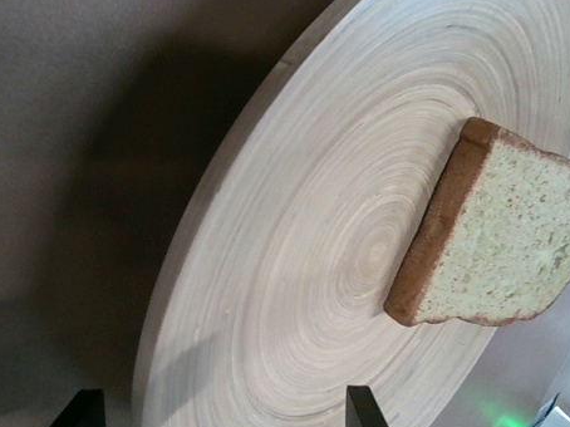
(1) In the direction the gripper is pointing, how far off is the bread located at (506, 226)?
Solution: 11.1 cm
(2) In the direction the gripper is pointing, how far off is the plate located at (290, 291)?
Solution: 4.8 cm
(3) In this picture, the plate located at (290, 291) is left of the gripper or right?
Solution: right
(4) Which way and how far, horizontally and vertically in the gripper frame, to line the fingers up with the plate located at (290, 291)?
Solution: 2.4 cm right and 2.7 cm up
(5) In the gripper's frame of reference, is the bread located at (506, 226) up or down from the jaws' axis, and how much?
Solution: 4.9 cm up
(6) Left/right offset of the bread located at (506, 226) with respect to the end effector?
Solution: 14.9 cm right
